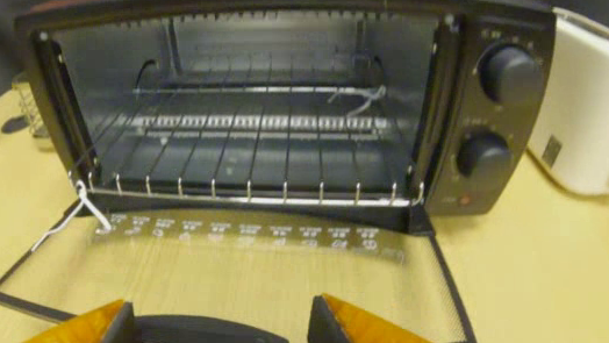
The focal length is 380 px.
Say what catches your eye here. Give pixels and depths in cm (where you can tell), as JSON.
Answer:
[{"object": "tabletop", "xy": [588, 292]}, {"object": "black toaster oven", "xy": [286, 94], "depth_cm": 39.3}]

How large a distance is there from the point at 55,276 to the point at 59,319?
0.05 meters

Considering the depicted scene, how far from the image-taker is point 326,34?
0.42m

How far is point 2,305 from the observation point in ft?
0.64

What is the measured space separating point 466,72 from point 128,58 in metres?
0.28

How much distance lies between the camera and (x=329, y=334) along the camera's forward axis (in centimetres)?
12.4

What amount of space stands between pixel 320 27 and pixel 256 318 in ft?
1.17

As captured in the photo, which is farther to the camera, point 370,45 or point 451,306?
point 370,45

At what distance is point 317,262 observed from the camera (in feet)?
0.86

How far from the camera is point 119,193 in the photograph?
257mm

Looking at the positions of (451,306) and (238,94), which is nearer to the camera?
(451,306)

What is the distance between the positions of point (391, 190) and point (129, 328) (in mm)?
204

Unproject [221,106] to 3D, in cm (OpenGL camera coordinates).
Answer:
(-8.2, 7.5, -37.1)

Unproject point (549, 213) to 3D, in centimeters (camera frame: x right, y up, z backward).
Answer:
(24.2, -4.5, -31.2)

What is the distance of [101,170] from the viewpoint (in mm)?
266

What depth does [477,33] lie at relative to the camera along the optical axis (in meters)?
0.18

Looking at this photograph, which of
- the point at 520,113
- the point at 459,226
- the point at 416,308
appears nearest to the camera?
the point at 520,113

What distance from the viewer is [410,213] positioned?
26.4 centimetres
